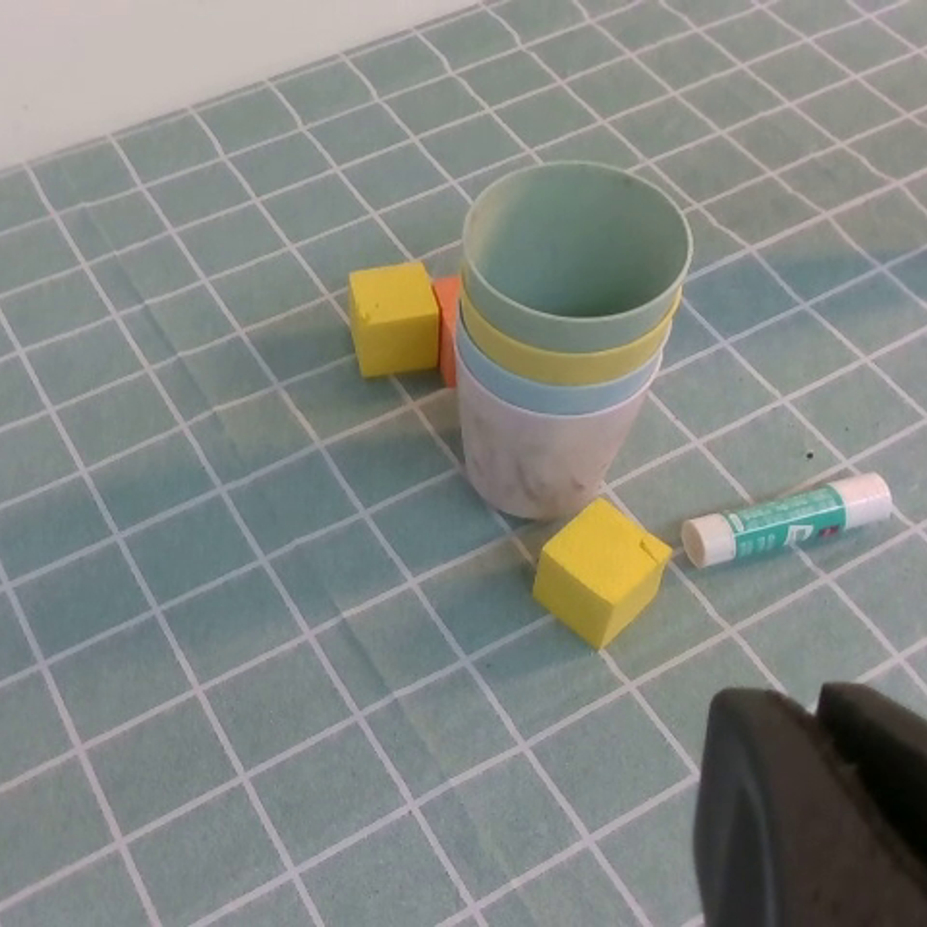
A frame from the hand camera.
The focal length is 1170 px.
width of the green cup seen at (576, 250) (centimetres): 7
